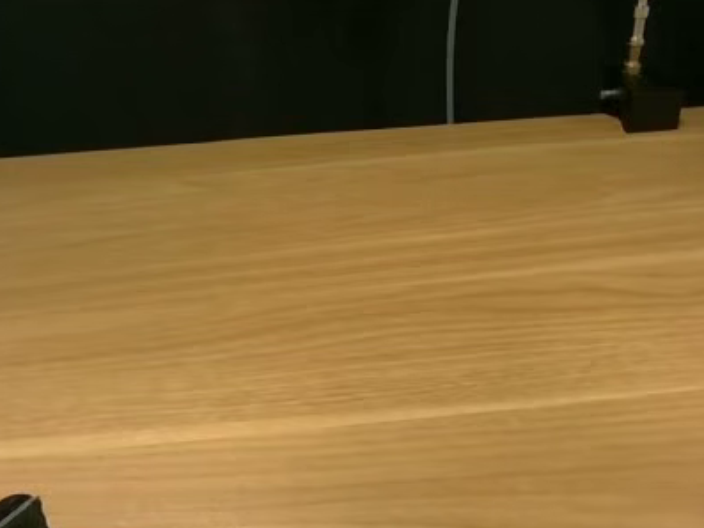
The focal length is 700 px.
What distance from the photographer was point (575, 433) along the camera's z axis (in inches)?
11.56

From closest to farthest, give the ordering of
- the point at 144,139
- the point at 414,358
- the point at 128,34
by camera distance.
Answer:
the point at 414,358 → the point at 128,34 → the point at 144,139

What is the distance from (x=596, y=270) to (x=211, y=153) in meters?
0.33

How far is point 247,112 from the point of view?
0.69 meters

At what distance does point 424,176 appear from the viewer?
0.52m

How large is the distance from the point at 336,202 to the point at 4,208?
0.24 metres

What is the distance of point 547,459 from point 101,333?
0.24 meters

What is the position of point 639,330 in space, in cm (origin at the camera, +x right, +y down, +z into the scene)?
(14.7, 3.4, 35.0)

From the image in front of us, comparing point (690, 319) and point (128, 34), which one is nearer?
point (690, 319)

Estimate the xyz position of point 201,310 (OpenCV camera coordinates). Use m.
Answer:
(-0.083, 0.026, 0.387)

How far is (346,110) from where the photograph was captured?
2.269 feet

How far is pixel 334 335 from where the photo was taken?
362 millimetres

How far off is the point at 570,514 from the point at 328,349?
14.3 centimetres

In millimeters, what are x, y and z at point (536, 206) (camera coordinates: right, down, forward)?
(125, -39, 469)

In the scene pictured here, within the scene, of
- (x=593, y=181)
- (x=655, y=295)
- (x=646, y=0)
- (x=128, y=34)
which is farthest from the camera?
(x=128, y=34)

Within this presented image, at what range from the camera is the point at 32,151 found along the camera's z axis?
69.1cm

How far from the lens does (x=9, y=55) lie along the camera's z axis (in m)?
0.64

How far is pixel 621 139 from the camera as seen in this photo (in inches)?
22.00

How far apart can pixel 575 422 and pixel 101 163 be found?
434 millimetres

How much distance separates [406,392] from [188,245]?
196 millimetres

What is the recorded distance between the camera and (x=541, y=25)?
66.1 cm

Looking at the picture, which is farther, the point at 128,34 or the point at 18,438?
the point at 128,34

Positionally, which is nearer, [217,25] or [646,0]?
[646,0]
